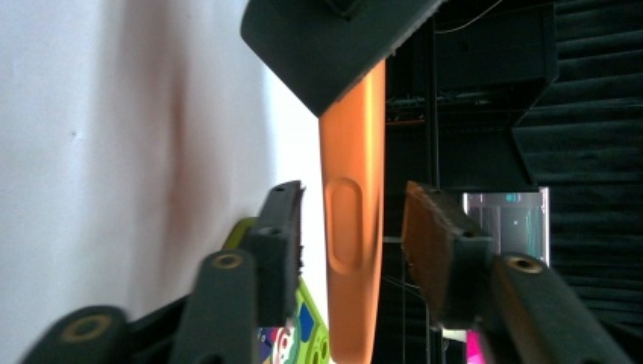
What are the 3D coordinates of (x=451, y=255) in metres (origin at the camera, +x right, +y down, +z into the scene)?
(0.027, 0.015, 0.068)

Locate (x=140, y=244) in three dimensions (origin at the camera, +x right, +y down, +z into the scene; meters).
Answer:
(-0.061, 0.021, 0.110)

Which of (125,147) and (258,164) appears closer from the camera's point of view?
(125,147)

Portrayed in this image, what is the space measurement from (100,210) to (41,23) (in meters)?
0.051

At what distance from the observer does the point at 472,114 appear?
1.410 m

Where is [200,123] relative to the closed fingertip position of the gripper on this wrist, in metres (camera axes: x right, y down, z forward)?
(-0.060, -0.031, 0.028)

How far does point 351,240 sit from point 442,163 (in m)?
1.333

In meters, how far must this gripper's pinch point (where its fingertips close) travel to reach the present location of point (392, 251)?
1.615

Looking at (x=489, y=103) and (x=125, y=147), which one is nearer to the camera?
(x=125, y=147)

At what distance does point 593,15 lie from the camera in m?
1.506

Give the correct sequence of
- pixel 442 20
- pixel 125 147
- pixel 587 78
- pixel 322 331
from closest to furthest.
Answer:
1. pixel 125 147
2. pixel 322 331
3. pixel 442 20
4. pixel 587 78

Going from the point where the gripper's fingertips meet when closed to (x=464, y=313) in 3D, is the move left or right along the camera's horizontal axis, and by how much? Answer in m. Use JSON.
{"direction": "right", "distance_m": 0.022}

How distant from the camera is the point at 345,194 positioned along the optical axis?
71mm

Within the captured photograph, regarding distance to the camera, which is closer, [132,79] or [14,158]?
[14,158]

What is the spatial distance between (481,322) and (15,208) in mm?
109

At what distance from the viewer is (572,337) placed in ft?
0.156

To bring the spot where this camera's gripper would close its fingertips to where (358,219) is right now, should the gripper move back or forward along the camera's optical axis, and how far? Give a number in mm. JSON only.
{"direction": "back", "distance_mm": 39}

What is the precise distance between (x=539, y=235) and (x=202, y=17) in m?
1.324

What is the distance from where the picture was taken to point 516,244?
1.177 m

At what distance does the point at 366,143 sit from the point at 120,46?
91 mm

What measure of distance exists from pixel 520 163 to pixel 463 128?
0.917 ft

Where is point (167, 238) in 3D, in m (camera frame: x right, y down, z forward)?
(-0.057, 0.021, 0.121)

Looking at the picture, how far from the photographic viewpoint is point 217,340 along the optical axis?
4.8cm

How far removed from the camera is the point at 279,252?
69 mm

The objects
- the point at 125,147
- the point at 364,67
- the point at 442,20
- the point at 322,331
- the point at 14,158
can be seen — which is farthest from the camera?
the point at 442,20

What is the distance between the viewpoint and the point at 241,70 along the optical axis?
172 millimetres

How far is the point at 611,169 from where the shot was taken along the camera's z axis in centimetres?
152.3
